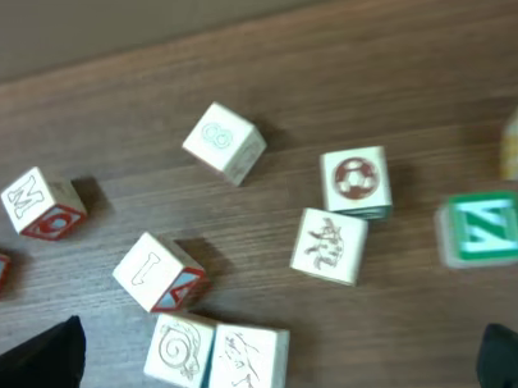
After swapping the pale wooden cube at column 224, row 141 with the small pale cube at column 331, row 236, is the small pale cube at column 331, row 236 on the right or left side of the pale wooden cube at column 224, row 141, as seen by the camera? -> left
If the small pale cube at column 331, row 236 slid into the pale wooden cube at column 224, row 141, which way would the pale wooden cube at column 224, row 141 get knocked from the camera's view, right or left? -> left
